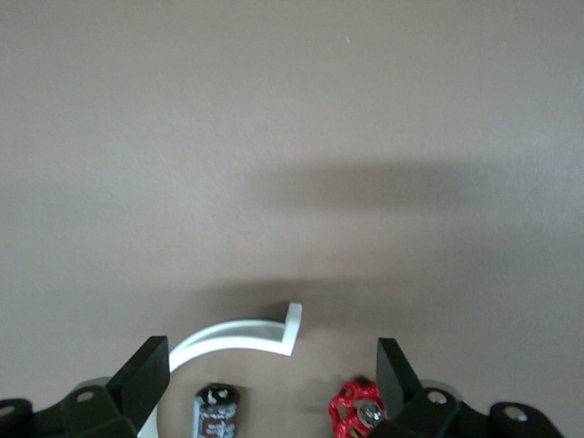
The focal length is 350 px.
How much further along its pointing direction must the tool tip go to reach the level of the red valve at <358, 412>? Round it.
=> Still 5 cm.
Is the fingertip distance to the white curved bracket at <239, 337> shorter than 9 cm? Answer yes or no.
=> Yes
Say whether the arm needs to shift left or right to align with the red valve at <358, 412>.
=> right
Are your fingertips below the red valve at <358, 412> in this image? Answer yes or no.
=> No.
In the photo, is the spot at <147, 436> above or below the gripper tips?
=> The spot at <147, 436> appears below the gripper tips in the photo.
